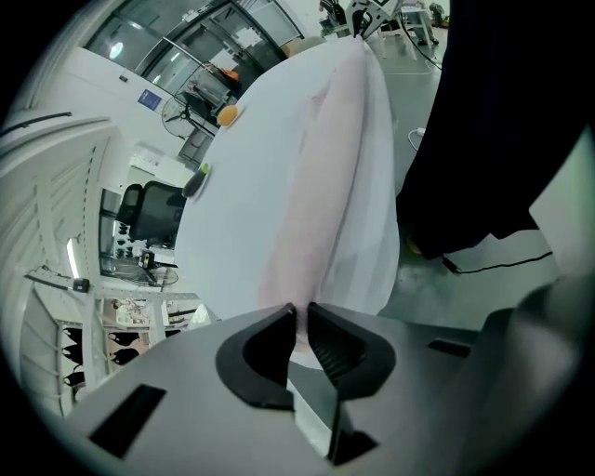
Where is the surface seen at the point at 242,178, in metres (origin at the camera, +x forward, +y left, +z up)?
(0.258, 0.113, 0.117)

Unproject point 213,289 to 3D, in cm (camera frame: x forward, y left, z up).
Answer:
(23.5, 16.3, -10.3)

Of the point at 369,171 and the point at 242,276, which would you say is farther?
the point at 242,276

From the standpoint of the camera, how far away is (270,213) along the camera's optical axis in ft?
0.624

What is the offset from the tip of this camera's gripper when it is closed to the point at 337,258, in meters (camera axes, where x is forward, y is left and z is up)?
(0.020, -0.029, 0.032)

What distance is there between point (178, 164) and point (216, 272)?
332.3 centimetres

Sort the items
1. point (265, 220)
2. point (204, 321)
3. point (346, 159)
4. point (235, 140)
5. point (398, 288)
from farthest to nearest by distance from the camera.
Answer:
point (204, 321)
point (398, 288)
point (235, 140)
point (265, 220)
point (346, 159)

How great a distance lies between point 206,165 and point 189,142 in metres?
3.266

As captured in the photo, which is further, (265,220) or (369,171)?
(265,220)

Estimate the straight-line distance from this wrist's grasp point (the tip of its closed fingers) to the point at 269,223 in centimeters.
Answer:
11.5

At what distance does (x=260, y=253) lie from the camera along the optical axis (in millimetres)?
184

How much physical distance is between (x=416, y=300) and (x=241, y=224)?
84.2cm

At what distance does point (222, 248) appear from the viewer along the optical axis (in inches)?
9.48

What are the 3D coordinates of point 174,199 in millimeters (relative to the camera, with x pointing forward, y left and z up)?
(861, 968, 288)

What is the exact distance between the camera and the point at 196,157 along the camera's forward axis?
8.213ft

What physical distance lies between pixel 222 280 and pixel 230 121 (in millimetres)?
565

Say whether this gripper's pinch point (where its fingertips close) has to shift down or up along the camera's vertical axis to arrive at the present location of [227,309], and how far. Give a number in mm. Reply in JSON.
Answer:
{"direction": "down", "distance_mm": 67}

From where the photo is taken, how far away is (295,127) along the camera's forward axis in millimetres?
213

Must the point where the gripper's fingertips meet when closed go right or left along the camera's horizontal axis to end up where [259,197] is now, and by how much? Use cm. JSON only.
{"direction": "left", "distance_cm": 6.9}

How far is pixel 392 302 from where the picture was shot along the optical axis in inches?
23.94

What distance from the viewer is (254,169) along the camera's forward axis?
9.52 inches

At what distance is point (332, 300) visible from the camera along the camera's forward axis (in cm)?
13.2

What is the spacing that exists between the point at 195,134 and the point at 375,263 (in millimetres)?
3713

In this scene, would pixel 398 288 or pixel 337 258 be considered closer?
pixel 337 258

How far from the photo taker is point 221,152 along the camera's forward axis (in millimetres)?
384

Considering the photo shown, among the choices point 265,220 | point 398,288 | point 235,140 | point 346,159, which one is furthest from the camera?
point 398,288

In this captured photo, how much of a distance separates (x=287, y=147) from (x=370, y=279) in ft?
0.732
